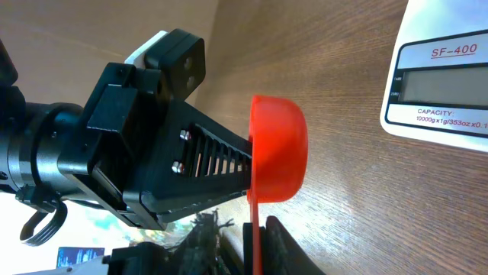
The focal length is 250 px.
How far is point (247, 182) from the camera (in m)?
0.145
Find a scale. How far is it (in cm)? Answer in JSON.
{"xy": [435, 109], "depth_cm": 15.0}
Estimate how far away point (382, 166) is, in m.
0.192
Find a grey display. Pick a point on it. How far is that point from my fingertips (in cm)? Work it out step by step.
Where the fingertips would meet: pixel (241, 228), depth ≈ 9.5 cm
Grey display: pixel (450, 86), depth ≈ 14.4 cm
Forward = object depth − fingertip depth = 14.4 − 9.5 = 4.9 cm
Right of the fingertips ≈ 12.3 cm
Down from the fingertips ≈ -6.4 cm
Distance = √(forward² + right² + down²) = √(4.9² + 12.3² + (-6.4)²) = 14.7 cm
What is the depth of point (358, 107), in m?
0.224
